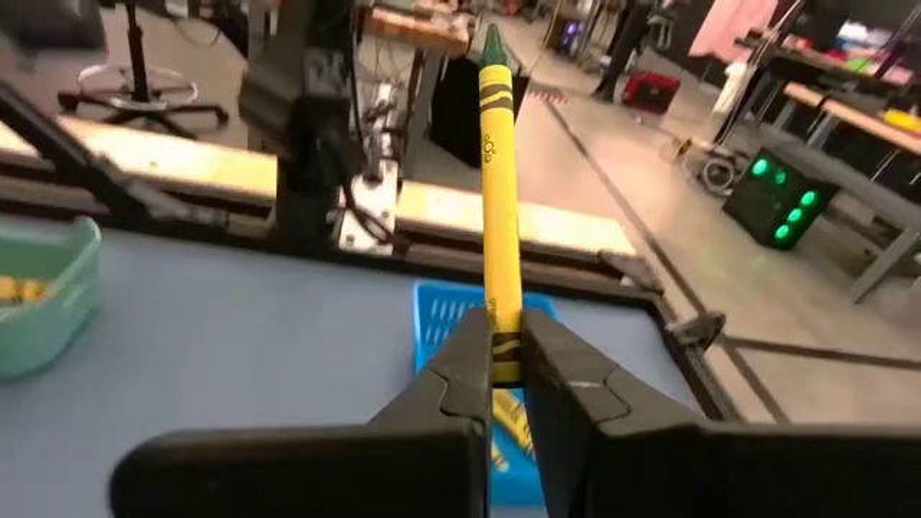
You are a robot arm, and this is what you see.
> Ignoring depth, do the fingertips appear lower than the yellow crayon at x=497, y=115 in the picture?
Yes.
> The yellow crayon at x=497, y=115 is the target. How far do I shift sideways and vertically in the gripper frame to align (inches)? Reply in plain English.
Go 0.1 inches left and 1.9 inches up.
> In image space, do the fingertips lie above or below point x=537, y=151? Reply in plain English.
In the camera image, the fingertips are below point x=537, y=151.
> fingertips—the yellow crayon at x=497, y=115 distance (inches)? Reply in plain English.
approx 2.2 inches
